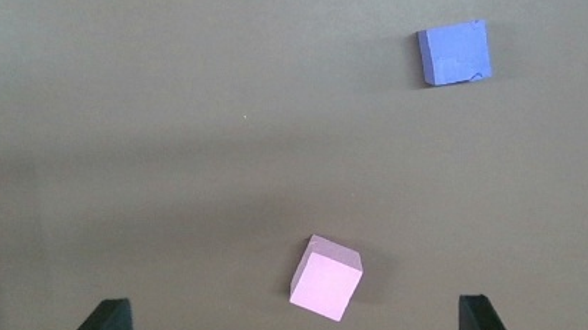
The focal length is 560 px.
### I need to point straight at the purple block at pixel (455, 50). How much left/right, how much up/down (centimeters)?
right by 14.0 cm, then up by 6.5 cm

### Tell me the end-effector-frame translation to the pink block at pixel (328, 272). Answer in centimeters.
right by 0.9 cm, then down by 16.8 cm, then forward by 40.5 cm

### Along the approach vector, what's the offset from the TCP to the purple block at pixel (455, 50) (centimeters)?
41.2 cm

